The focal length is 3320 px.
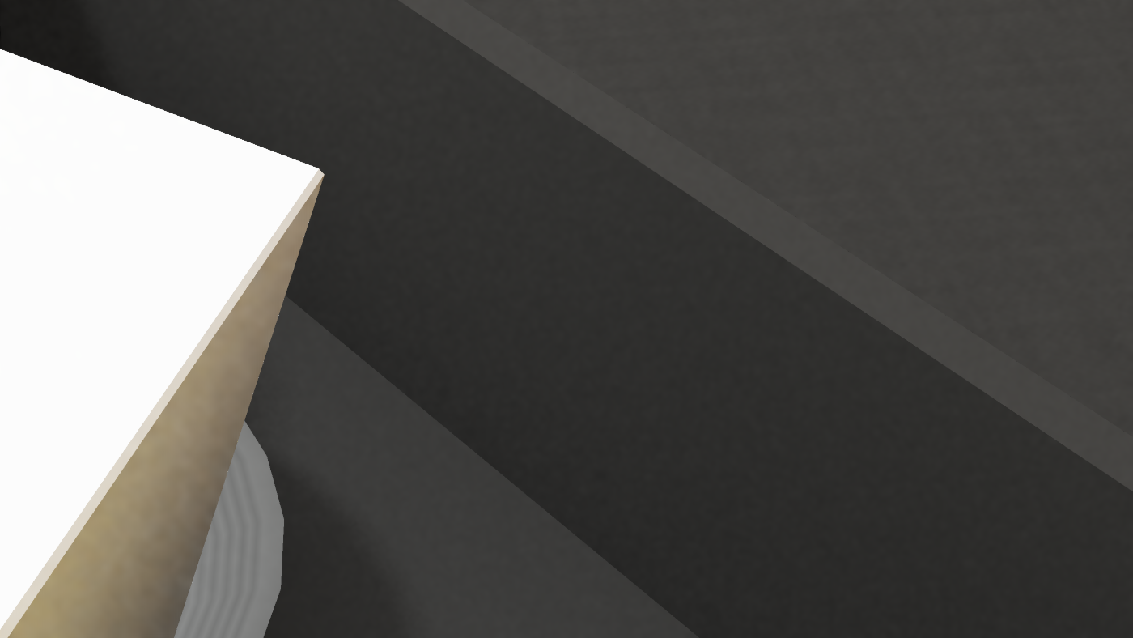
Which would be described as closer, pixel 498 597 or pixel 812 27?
pixel 498 597

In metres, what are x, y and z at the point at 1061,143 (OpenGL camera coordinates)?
(0.097, 0.034, -0.650)

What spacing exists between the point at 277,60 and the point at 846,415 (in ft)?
0.51

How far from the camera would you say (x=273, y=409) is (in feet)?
1.81

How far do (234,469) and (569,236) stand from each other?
0.204ft

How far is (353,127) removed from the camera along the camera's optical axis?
1.795 ft

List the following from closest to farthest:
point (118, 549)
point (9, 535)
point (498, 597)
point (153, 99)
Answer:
point (9, 535), point (118, 549), point (498, 597), point (153, 99)

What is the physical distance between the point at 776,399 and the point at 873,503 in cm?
2.3

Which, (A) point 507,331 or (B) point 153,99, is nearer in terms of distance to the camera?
(A) point 507,331

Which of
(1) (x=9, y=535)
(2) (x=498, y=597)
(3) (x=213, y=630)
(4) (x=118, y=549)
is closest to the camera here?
(1) (x=9, y=535)

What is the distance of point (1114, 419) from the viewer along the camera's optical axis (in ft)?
1.84

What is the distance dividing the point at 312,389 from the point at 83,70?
4.24 inches

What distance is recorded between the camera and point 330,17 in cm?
54.3

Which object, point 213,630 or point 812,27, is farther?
point 812,27

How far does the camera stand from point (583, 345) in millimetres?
503

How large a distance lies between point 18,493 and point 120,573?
4.4cm

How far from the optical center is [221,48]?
58.1 cm

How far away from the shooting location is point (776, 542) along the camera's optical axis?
1.552 ft

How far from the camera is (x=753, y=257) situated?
0.46 meters

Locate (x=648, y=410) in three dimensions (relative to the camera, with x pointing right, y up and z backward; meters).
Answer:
(0.012, -0.014, -0.493)

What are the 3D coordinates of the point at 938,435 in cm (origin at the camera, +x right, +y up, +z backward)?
(4.9, -1.5, -43.3)

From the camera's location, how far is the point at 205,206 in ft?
1.29

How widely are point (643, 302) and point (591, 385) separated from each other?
0.079 feet
